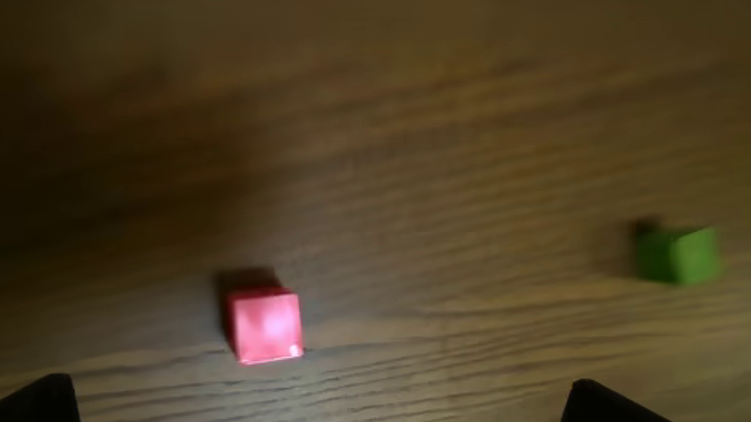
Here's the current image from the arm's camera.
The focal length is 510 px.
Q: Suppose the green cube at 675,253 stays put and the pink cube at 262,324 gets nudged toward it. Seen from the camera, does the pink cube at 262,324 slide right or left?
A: Right.
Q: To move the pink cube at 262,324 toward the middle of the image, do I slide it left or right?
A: Right.
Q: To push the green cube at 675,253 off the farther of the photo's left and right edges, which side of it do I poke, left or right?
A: Right.
